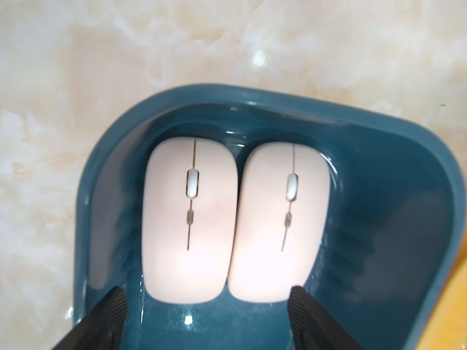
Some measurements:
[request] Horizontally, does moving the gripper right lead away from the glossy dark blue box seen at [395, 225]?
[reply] No
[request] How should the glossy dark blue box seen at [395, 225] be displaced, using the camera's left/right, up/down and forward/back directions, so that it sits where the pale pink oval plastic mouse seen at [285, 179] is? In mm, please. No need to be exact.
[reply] 55 millimetres left, then 23 millimetres up, then 11 millimetres forward
